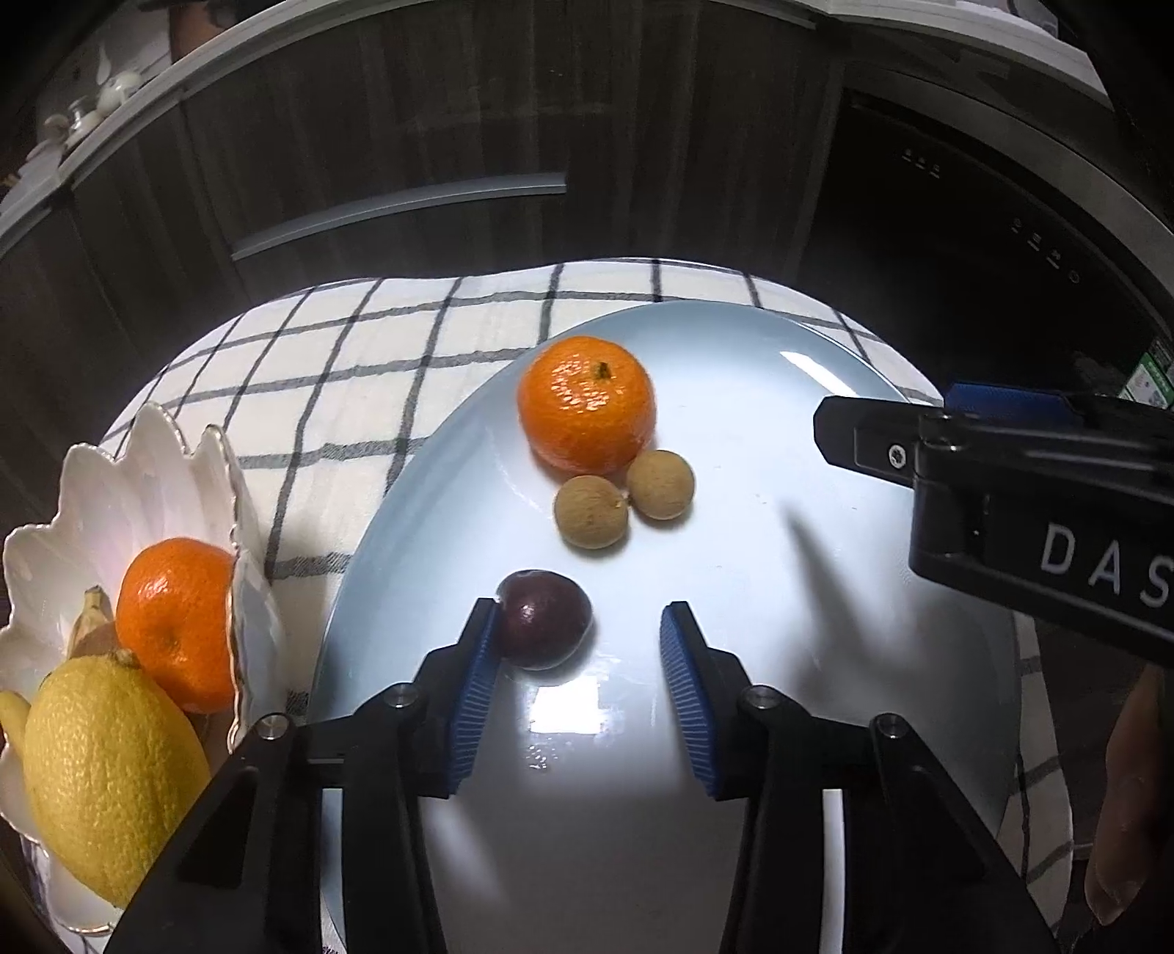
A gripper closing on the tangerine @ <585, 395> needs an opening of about 1.7 inches.
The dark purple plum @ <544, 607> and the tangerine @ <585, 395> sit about 2.5 inches from each other.
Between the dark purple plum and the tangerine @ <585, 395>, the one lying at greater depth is the tangerine.
